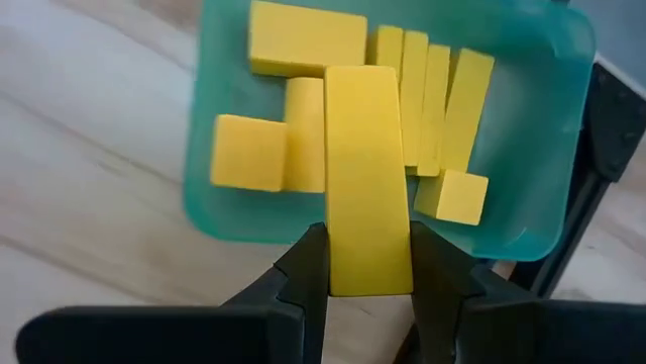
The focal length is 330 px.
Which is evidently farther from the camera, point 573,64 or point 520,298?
point 573,64

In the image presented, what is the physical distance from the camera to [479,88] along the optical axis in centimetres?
20.4

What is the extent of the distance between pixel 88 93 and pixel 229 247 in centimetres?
11.5

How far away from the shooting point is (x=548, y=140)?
185mm

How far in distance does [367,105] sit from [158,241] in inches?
6.06

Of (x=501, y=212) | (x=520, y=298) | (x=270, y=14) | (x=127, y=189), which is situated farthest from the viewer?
(x=501, y=212)

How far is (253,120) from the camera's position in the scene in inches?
5.44

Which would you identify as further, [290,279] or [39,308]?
[39,308]

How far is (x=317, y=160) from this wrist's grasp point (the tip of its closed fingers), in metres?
0.071

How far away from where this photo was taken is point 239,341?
0.121 ft

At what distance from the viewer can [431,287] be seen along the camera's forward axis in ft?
0.251

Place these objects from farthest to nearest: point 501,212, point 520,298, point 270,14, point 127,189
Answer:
point 501,212 → point 127,189 → point 270,14 → point 520,298

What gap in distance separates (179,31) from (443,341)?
197 millimetres

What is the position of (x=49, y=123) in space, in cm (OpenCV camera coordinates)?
(-15.0, -3.2, 17.6)

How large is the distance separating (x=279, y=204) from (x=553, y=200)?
15.4 cm

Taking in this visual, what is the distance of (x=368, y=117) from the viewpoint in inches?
4.04

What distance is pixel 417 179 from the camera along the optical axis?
217mm

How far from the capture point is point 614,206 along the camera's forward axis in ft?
0.843

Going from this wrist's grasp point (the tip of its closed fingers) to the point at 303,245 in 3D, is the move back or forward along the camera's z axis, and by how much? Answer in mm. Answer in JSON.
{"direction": "back", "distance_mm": 21}

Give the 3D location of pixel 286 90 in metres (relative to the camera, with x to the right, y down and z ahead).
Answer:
(-0.022, -0.051, 0.181)

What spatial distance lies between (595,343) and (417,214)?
0.183m

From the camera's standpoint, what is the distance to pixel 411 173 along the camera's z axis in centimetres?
20.3

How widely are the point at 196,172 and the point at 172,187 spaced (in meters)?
0.016

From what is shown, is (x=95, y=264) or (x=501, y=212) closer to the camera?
(x=95, y=264)

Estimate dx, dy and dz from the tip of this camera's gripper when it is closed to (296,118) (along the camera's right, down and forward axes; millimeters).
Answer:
(-27, -53, 64)

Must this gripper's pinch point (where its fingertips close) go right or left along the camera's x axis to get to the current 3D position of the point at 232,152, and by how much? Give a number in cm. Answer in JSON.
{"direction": "left", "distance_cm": 5.0}

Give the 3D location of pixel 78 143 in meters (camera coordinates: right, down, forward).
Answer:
(-0.137, -0.022, 0.179)
